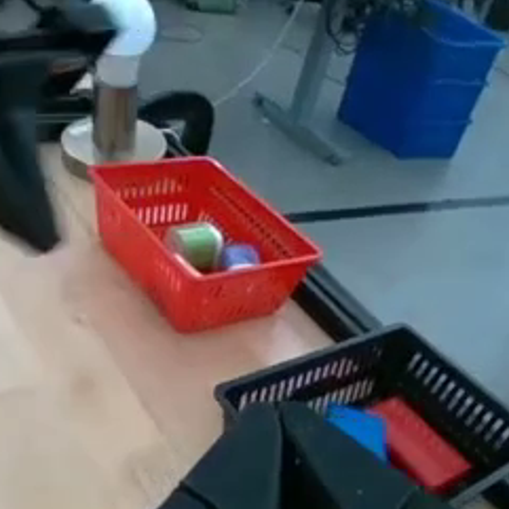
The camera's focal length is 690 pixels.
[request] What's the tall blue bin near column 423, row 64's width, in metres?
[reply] Approximately 0.599 metres
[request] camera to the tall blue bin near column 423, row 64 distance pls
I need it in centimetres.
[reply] Approximately 296.4 centimetres
